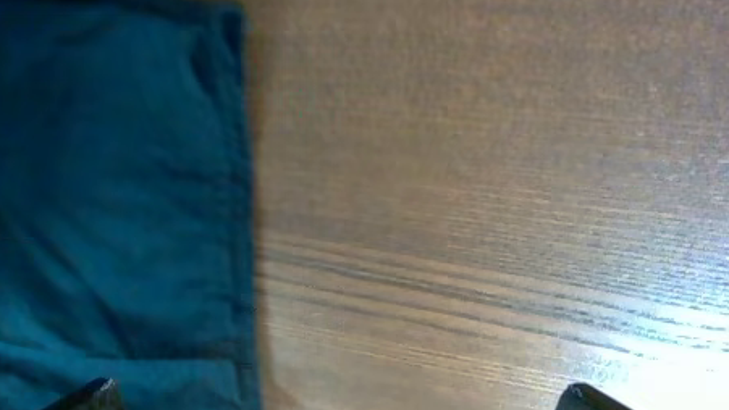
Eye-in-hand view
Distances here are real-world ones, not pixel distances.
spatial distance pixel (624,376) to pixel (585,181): 9.6 cm.
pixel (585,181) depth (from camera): 23.4 cm.
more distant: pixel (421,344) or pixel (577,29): Pixel (421,344).
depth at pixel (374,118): 25.2 cm.
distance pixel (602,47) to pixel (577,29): 1.2 cm.
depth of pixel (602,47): 22.0 cm.
